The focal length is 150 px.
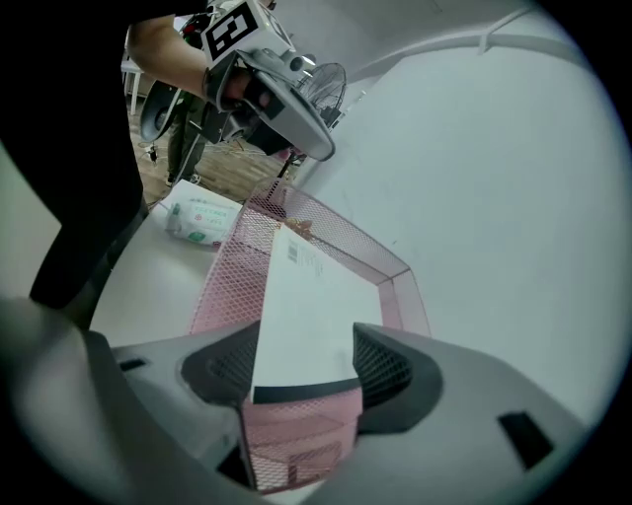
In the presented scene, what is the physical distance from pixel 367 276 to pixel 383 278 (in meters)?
0.041

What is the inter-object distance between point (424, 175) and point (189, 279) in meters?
0.672

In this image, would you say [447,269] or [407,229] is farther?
[407,229]

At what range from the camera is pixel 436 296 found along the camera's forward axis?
245 millimetres

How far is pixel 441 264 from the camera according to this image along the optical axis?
0.258m

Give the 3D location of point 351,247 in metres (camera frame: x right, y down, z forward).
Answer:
(0.060, -0.007, 0.234)

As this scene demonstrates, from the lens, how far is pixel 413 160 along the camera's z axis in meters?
0.398

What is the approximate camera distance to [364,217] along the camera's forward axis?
1.702 feet

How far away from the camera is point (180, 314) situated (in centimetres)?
22.6

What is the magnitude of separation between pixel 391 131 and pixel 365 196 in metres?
0.373

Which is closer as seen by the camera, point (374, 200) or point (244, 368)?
point (244, 368)

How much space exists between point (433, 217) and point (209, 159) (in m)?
2.568

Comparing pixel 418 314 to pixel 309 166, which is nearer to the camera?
pixel 418 314

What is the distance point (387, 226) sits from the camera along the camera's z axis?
42.1 centimetres

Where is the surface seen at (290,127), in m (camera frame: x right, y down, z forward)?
(-0.020, -0.111, 0.111)

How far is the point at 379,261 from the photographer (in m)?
0.258

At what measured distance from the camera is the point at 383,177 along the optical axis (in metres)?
0.499
